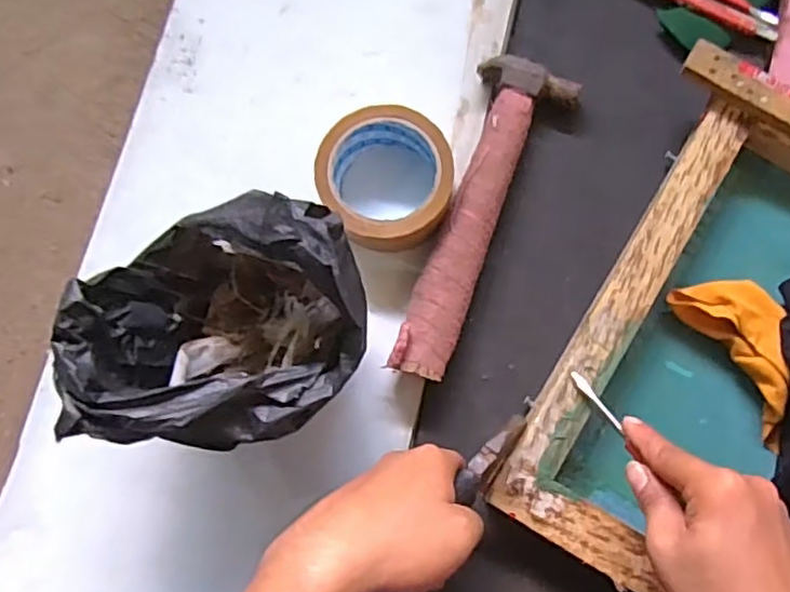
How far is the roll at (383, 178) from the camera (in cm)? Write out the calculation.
Opposite edges: (383, 104), (383, 251)
True size across the line of sight ≈ 11.2 cm
Apparent size = 251 - 104 = 147 px
Focal length ≈ 670 px
Distance from the camera = focal length · true size / apparent size = 670 · 11.2 / 147 = 51.0 cm
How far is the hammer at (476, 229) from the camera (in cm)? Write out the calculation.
Opposite edges: (538, 64), (389, 368)
True size across the line of sight ≈ 26.1 cm
Apparent size = √((538 - 389)² + (368 - 64)²) = 339 px
Distance from the camera = focal length · true size / apparent size = 670 · 26.1 / 339 = 51.6 cm
